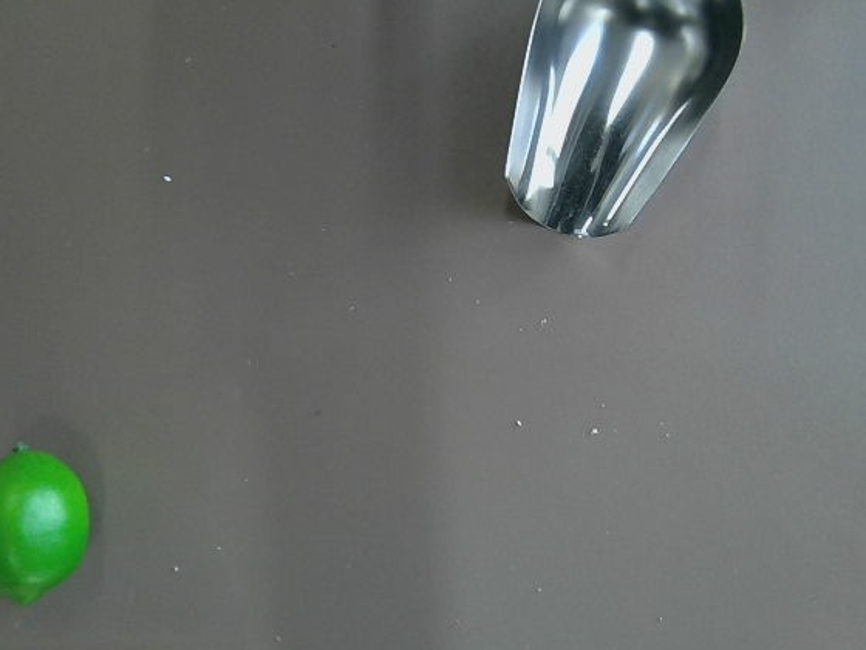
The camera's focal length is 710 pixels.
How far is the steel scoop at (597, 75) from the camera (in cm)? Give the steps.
Physical size ≈ 9.1 cm
Opposite edges: (526, 58), (710, 104)
Size in the image = √((710 - 526)² + (104 - 58)²) = 190 px
Depth = focal length × physical size / size in the image = 710 × 9.1 / 190 = 34.0 cm
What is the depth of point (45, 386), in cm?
38.1
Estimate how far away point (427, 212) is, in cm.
37.5
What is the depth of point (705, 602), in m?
0.371
